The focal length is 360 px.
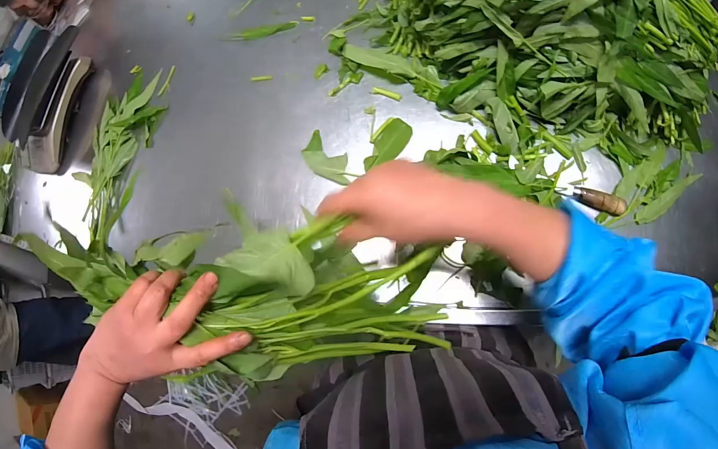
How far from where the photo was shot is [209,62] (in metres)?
0.646

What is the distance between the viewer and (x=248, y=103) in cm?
61.2

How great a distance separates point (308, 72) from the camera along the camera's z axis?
1.939 feet

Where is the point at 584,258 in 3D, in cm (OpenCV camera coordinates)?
(16.9, 2.7, 22.8)

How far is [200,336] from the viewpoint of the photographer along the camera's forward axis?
0.251 m

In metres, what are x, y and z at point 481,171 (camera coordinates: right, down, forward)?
(0.178, -0.076, 0.490)

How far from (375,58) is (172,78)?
1.513 feet

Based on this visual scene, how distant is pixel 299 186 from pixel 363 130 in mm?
135

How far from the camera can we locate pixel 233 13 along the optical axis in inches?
25.90

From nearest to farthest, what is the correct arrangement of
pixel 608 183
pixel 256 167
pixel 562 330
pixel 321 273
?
pixel 562 330 → pixel 321 273 → pixel 608 183 → pixel 256 167

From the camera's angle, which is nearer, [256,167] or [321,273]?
[321,273]

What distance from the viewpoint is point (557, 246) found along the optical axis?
24.5 cm

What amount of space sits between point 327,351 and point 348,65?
46.0 centimetres

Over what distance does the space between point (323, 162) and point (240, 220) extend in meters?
0.164

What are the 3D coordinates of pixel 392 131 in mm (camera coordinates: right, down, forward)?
(53, -146, 544)

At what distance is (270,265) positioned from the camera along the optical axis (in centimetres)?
27.9

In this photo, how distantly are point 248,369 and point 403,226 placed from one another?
0.171 m

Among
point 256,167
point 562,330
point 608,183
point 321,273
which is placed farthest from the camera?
point 256,167

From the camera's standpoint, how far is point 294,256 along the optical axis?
291mm

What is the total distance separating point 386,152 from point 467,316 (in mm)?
271

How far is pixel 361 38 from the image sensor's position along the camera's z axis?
57.9cm

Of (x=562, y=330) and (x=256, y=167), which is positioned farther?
(x=256, y=167)
